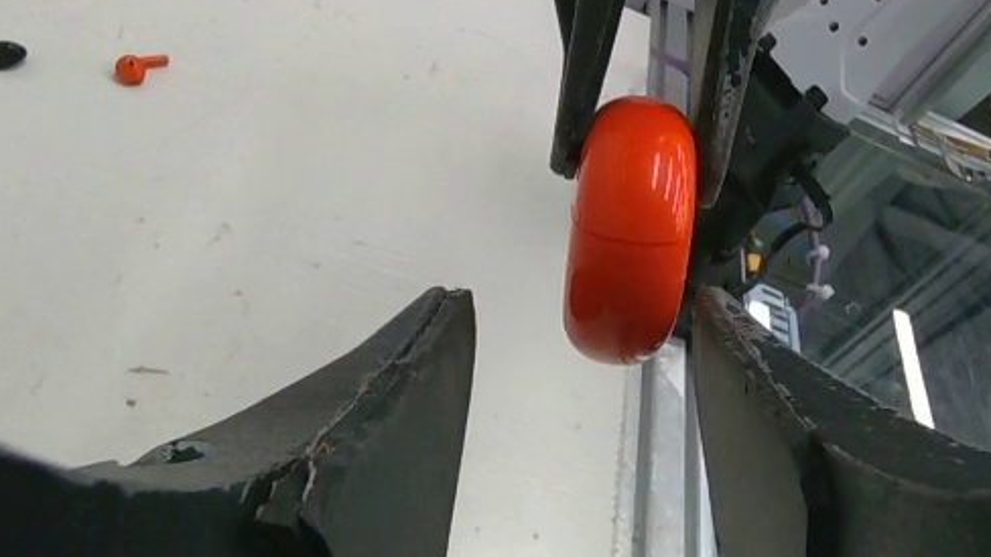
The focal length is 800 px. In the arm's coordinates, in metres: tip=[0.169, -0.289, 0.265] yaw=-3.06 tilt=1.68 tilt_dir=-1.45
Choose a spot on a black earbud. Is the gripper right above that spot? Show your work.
Black earbud: at (7, 53)
Where the gripper would land: (580, 305)
Error right in the picture ≈ -0.244 m
Error up in the picture ≈ 0.264 m
Picture right, in the arm's axes = (cos(yaw), sin(yaw)) = (cos(-3.06), sin(-3.06)) = (-0.997, -0.082)
Picture up, in the arm's axes = (-sin(yaw), cos(yaw)) = (0.082, -0.997)
Move = error right * picture right + error up * picture up = -0.244 * (-0.997, -0.082) + 0.264 * (0.082, -0.997) = (0.265, -0.243) m
Goal = tip + move = (0.169, -0.289) + (0.265, -0.243) = (0.434, -0.532) m
Length of the move = sqrt(0.265^2 + (-0.243)^2) = 0.360 m
Lined up (within 0.02 m)? 0.360 >= 0.02, so no
